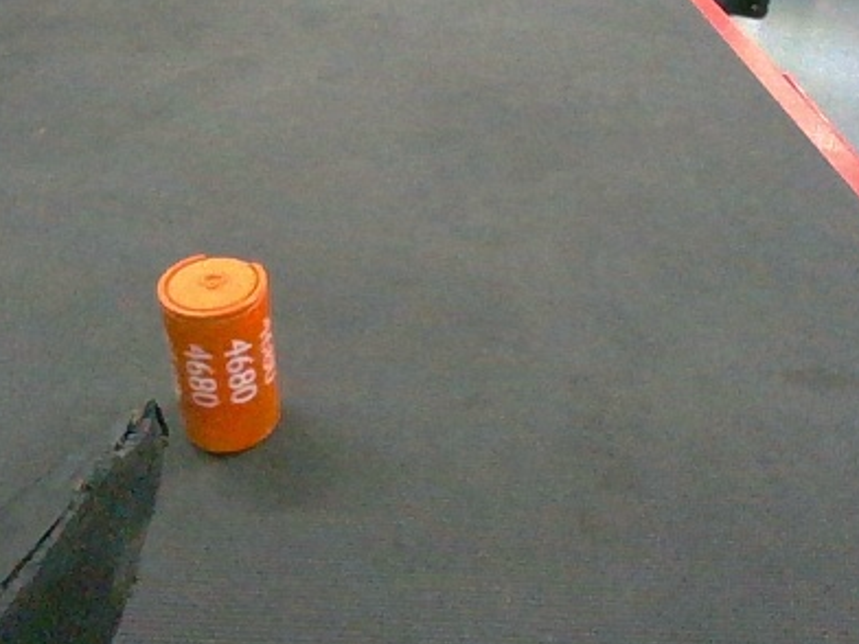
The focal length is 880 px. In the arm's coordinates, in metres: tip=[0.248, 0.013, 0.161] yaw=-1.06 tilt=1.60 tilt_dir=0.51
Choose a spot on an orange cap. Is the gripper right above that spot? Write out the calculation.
Orange cap: pixel (218, 351)
Going straight down, the gripper lands: below the picture
Error right in the picture: about -0.093 m
Error up in the picture: about 0.227 m
Picture right, in the arm's axes = (cos(yaw), sin(yaw)) = (cos(-1.06), sin(-1.06)) = (0.489, -0.872)
Picture up, in the arm's axes = (-sin(yaw), cos(yaw)) = (0.872, 0.489)
Move = error right * picture right + error up * picture up = -0.093 * (0.489, -0.872) + 0.227 * (0.872, 0.489) = (0.152, 0.192) m
Target = tip + move = (0.248, 0.013) + (0.152, 0.192) = (0.400, 0.205) m
Distance to move = sqrt(0.152^2 + 0.192^2) = 0.245 m
Lined up (within 0.02 m)? 0.245 >= 0.02, so no
